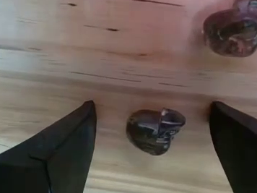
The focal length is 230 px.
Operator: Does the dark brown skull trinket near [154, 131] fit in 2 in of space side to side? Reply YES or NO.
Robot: YES.
